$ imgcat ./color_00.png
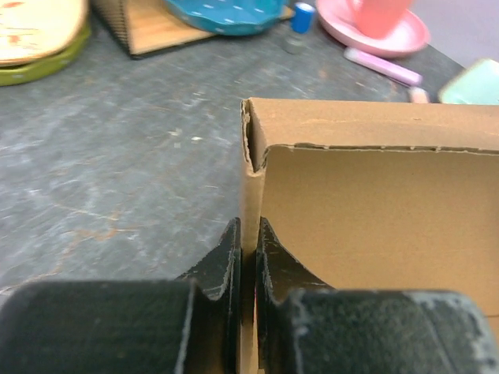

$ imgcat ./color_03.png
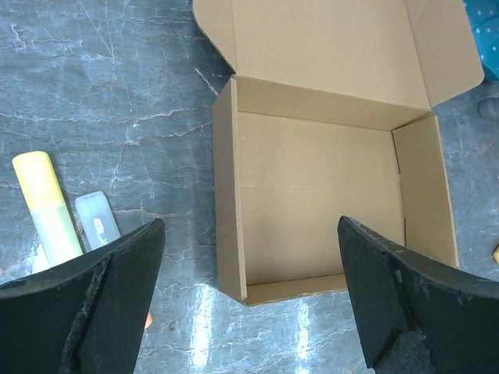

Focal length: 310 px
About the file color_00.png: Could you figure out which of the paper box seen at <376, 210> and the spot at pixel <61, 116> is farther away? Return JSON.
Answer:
{"answer": "spot at pixel <61, 116>"}
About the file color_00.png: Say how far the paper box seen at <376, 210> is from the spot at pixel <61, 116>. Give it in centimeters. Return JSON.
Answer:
{"answer_cm": 32.6}
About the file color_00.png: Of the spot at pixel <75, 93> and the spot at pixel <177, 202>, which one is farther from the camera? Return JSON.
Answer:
{"answer": "spot at pixel <75, 93>"}
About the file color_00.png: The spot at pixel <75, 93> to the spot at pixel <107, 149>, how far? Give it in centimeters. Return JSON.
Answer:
{"answer_cm": 9.5}
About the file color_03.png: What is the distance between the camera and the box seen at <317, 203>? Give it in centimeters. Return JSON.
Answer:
{"answer_cm": 34.9}
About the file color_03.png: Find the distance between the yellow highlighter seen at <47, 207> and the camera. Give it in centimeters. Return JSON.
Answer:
{"answer_cm": 23.3}
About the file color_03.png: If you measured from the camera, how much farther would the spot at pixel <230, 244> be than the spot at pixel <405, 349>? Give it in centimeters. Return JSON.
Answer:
{"answer_cm": 17.0}
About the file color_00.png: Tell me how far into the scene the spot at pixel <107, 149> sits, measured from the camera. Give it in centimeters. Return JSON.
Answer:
{"answer_cm": 31.5}
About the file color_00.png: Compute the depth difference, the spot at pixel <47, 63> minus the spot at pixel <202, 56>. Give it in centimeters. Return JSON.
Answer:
{"answer_cm": -8.3}
